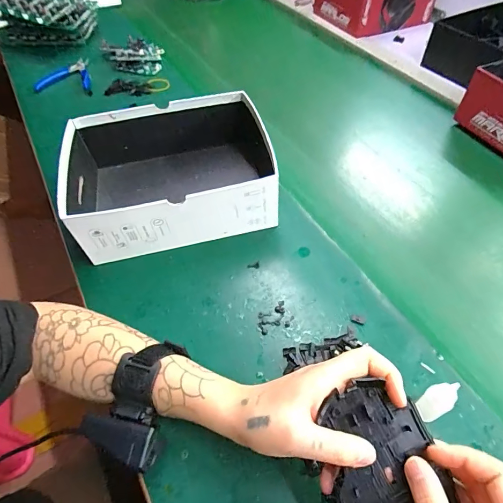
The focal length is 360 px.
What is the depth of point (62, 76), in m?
0.701
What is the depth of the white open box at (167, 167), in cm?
47.8
